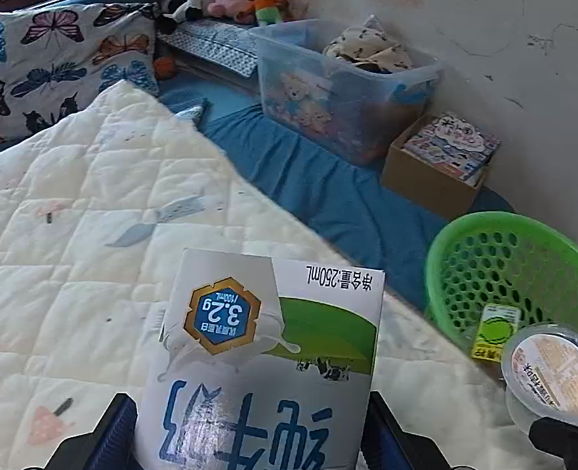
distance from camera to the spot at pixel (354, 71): 792 millimetres
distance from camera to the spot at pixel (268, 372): 100 millimetres
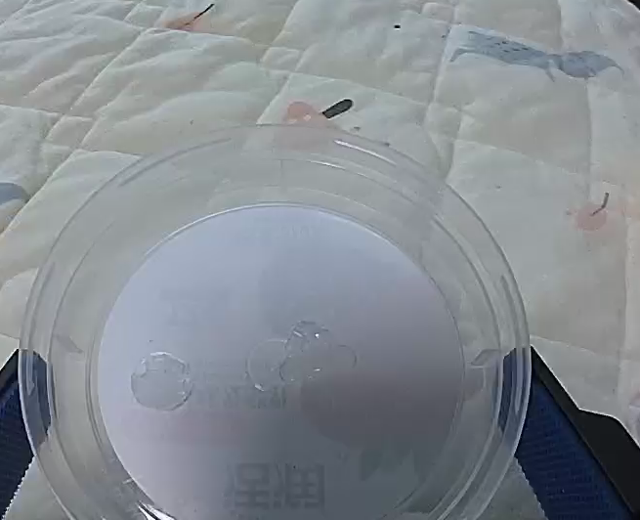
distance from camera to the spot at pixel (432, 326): 115 millimetres
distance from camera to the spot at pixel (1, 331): 168 millimetres
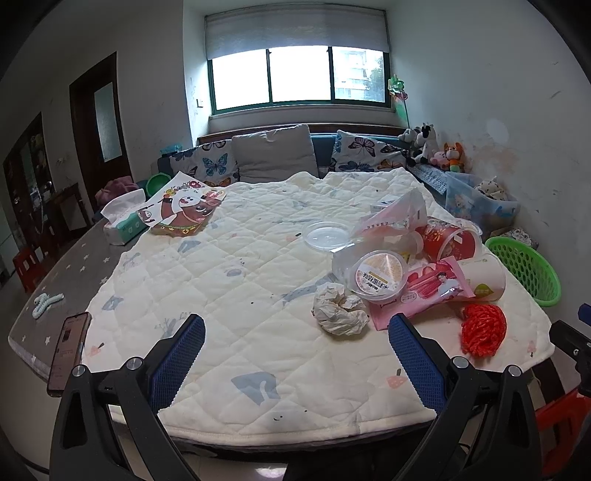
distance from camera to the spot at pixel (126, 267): 367 millimetres
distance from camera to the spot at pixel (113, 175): 1765 millimetres
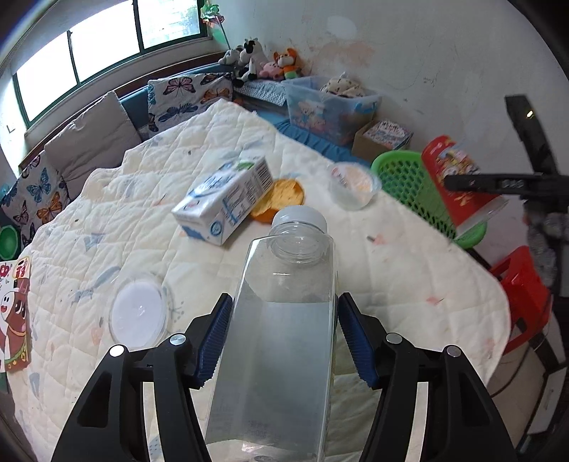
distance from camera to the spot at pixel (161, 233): 246 millimetres
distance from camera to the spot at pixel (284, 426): 68 millimetres
